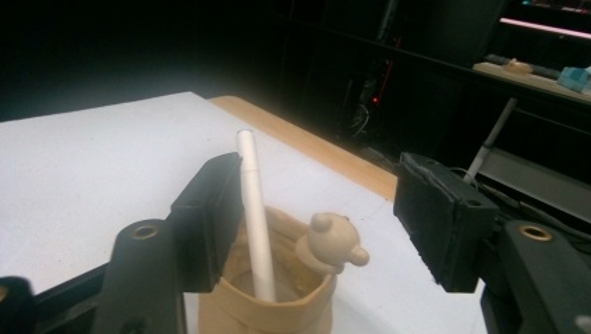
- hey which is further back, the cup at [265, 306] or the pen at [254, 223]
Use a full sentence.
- Comparing the pen at [254, 223] and the cup at [265, 306], the more distant object is the pen.
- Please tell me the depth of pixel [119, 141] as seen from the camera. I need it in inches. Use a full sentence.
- Measured from the camera, pixel [119, 141] is 14.6 inches away.
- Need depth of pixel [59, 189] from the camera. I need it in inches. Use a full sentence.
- From where the picture was taken, pixel [59, 189] is about 11.1 inches away.
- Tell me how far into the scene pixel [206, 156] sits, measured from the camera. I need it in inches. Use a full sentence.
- From the viewpoint of this photo, pixel [206, 156] is 14.7 inches away.
